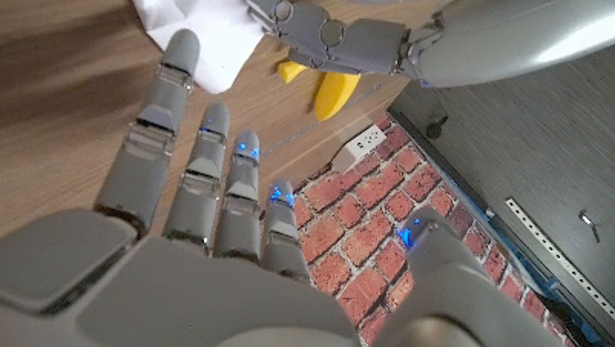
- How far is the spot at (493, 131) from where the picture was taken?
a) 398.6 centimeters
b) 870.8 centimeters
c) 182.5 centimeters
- c
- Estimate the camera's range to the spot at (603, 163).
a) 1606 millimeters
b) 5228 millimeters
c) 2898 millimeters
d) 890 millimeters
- a
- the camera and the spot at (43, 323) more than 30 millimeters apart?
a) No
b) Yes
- b
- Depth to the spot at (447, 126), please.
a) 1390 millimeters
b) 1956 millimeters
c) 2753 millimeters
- b
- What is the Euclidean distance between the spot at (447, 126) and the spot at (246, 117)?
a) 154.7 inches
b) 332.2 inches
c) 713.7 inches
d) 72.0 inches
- d
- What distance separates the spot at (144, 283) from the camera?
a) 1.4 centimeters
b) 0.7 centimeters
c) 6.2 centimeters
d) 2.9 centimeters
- c
